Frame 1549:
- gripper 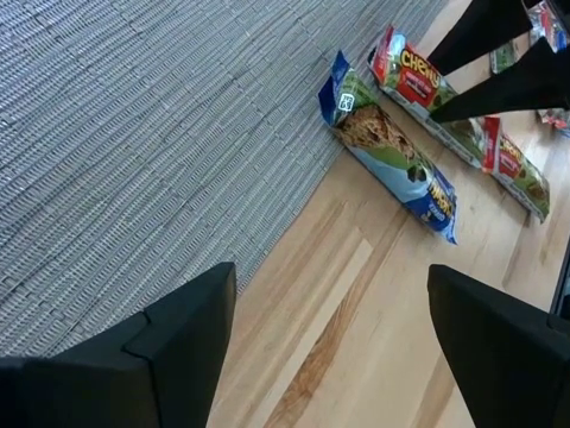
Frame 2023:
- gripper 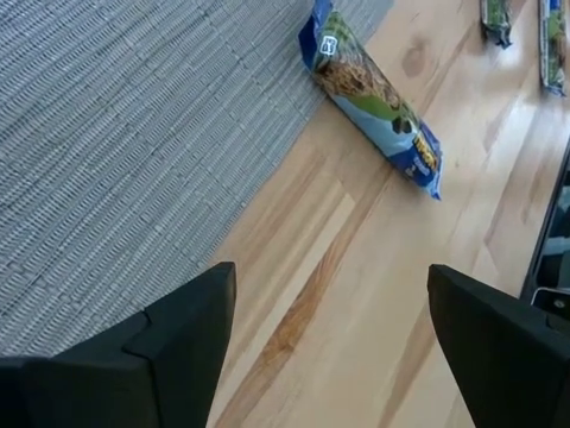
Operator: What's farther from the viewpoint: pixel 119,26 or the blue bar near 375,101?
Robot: the blue bar near 375,101
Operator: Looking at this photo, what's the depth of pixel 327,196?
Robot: 19.5 centimeters
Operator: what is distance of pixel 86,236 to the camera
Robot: 12.7 centimeters
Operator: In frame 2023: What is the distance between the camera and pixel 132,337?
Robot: 6.5 centimeters
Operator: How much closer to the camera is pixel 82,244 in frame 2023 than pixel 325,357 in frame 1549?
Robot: 6.2 centimeters
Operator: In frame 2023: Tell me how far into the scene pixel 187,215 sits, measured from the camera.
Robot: 14.9 centimeters
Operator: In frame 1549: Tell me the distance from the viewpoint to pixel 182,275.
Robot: 14.8 centimeters
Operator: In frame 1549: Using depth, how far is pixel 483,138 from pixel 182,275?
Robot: 23.2 centimeters
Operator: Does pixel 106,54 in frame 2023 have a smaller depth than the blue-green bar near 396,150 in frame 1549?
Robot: yes
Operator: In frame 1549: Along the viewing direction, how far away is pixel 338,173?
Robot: 20.1 centimeters
